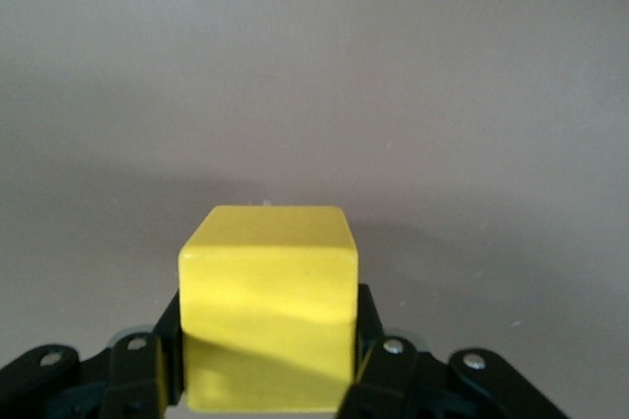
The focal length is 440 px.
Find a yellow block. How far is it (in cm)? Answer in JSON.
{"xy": [267, 273], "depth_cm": 12.6}
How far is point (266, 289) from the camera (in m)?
0.13
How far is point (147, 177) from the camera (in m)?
0.24
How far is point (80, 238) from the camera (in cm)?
24.6
